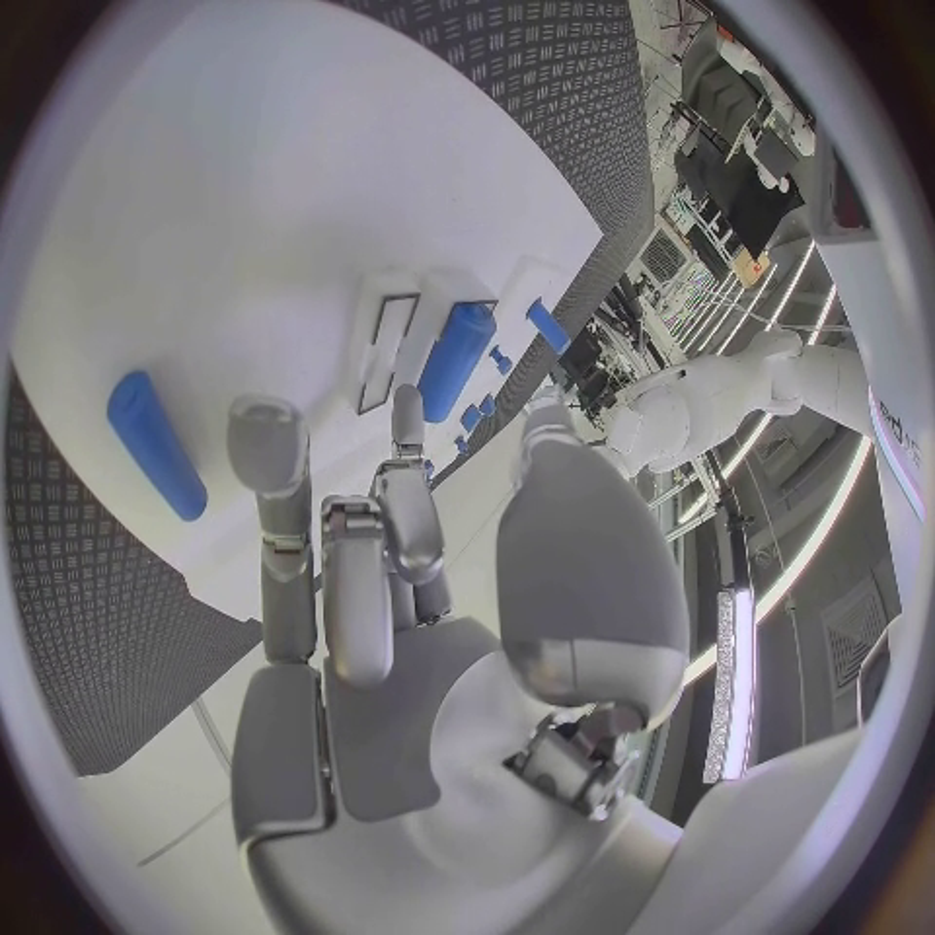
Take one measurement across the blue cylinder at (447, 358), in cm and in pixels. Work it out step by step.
True size ≈ 2.2 cm
Opposite edges: (431, 350), (471, 370)
Size in the image = √((471 − 431)² + (370 − 350)²) = 45 px
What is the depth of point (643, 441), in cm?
28.5
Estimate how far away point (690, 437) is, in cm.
26.2
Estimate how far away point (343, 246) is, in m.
0.068
